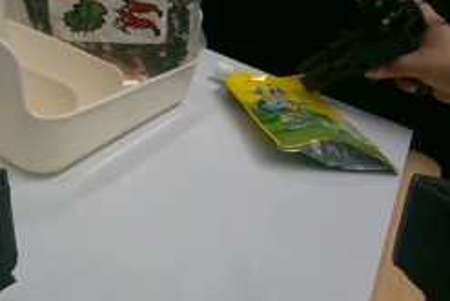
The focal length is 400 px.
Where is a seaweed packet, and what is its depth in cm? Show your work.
Pixel: (112, 2)
Opposite edges: (17, 19), (199, 19)
Apparent size = 199 - 17 = 182 px
Actual size ~ 15.8 cm
Distance from the camera = focal length * actual size / apparent size = 400 * 15.8 / 182 = 34.7 cm
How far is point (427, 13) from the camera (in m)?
0.390
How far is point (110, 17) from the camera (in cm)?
33.4
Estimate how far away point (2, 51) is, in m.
0.214
